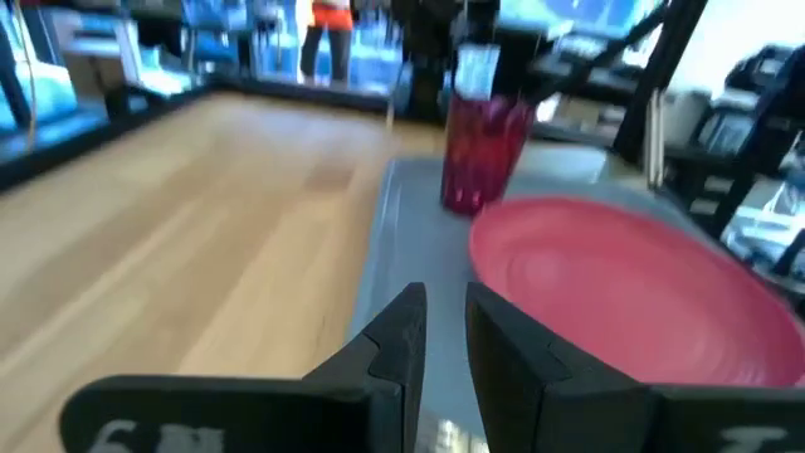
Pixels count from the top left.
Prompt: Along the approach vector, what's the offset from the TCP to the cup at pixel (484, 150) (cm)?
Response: 30 cm

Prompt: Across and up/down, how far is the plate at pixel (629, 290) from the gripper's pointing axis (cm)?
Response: 18 cm right, 11 cm down

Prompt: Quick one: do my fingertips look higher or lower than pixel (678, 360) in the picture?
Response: higher

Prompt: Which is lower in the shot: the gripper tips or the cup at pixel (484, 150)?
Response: the gripper tips

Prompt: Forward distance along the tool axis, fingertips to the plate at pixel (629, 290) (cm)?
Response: 22 cm

